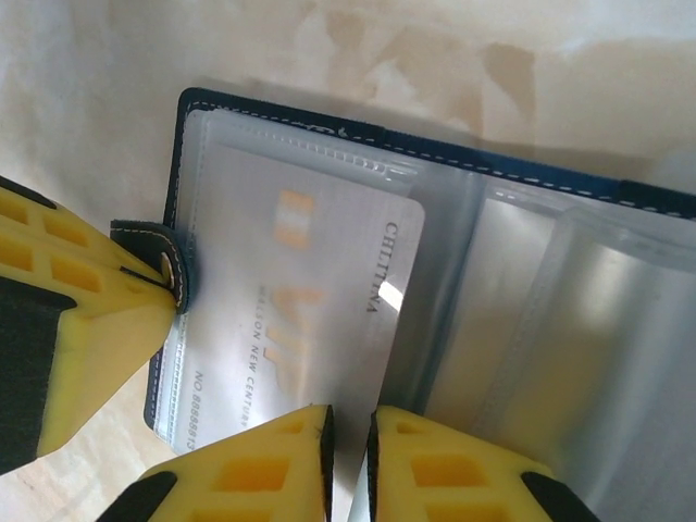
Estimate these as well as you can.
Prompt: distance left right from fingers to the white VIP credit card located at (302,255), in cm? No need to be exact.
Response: Left: 1 cm.

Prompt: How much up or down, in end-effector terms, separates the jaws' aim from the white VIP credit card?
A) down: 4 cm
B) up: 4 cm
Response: B

